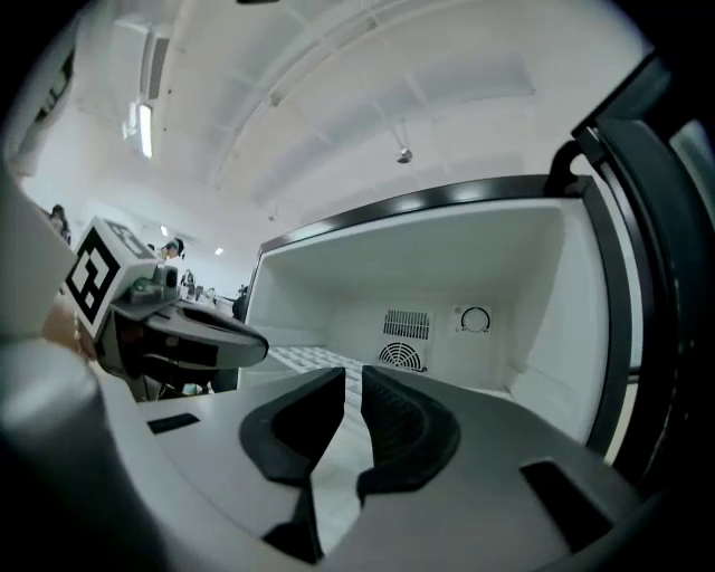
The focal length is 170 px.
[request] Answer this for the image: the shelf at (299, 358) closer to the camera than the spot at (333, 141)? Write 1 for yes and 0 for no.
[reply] 1
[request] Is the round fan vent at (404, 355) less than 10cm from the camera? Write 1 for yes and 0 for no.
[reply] 0
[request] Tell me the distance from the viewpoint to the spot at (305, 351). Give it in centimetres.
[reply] Roughly 30.5cm from the viewpoint.
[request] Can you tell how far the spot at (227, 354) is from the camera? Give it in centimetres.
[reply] The spot at (227, 354) sits about 11.1cm away.
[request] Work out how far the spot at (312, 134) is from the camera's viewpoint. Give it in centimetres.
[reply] 191.8cm or so.
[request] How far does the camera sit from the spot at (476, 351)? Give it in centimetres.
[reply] About 22.2cm from the camera.
